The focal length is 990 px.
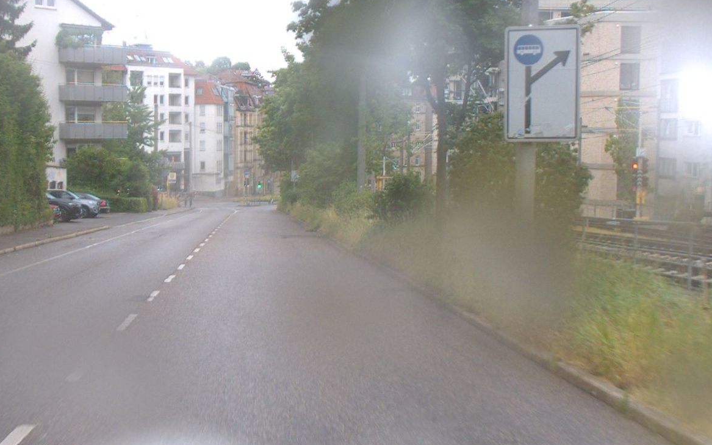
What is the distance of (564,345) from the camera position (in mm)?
9011

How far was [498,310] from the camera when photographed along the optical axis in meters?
11.5

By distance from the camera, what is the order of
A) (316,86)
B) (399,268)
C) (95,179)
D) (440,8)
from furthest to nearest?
(95,179) > (316,86) > (399,268) > (440,8)

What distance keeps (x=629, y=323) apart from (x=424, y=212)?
1611 centimetres

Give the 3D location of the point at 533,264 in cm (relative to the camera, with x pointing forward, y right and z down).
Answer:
(1252, 220, 49)

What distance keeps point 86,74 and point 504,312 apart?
70472mm

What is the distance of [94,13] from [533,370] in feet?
240

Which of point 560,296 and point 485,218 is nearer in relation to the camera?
point 560,296

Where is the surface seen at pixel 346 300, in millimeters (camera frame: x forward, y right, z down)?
(14393, -150, 1084)

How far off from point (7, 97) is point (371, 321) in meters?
23.8

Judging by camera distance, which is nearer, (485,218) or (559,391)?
(559,391)

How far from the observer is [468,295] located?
1331 cm

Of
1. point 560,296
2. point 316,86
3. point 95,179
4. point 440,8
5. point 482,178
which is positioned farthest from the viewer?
point 95,179

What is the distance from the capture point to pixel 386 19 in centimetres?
1798

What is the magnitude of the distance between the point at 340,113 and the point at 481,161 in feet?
84.2

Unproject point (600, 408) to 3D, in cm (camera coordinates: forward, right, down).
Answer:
(749, 180, 131)

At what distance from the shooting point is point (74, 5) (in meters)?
75.5

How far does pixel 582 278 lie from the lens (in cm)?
1165

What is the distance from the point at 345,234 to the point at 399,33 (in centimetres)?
1380

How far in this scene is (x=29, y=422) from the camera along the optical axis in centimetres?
642

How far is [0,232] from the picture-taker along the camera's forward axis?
104 ft

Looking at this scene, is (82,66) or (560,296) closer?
(560,296)

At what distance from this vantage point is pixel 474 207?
14.5 metres
